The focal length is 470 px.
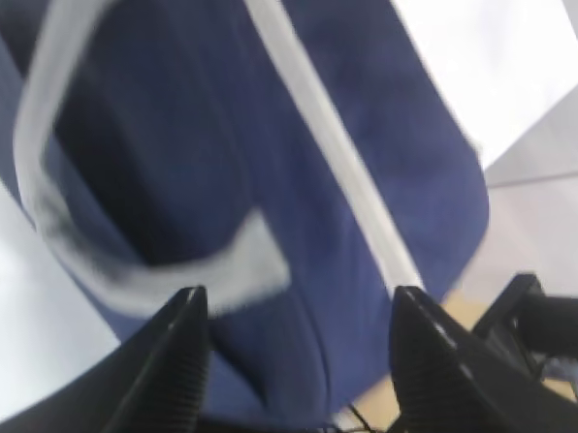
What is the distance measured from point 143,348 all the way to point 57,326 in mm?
225

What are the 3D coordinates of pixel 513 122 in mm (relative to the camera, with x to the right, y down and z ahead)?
(241, -101, 508)

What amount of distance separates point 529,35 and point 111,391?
576 millimetres

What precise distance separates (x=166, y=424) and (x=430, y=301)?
0.060 m

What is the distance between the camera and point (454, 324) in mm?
97

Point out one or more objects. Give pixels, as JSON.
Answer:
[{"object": "grey handle", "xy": [70, 222]}]

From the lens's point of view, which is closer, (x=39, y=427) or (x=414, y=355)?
(x=39, y=427)

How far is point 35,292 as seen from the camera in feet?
0.903

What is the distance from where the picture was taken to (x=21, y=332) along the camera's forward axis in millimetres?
272

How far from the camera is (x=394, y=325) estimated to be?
0.115m

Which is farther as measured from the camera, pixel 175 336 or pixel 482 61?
pixel 482 61

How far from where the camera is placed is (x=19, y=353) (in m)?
0.272

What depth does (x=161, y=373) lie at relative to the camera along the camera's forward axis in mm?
84

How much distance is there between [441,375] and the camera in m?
0.087

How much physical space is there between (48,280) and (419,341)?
0.801 ft

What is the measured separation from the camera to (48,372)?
0.915 ft

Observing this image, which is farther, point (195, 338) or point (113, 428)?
point (195, 338)

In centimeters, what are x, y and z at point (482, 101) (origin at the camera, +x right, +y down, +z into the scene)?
(19.5, -11.7, 47.7)
